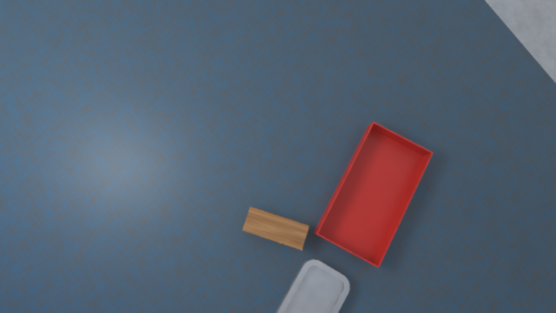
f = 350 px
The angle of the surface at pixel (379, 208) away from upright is 90 deg.
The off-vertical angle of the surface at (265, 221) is 90 deg.
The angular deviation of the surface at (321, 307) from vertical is 90 deg.
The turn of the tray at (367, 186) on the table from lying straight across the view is 62 deg.
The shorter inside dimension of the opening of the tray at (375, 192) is 85 millimetres.
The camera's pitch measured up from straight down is 8 deg.
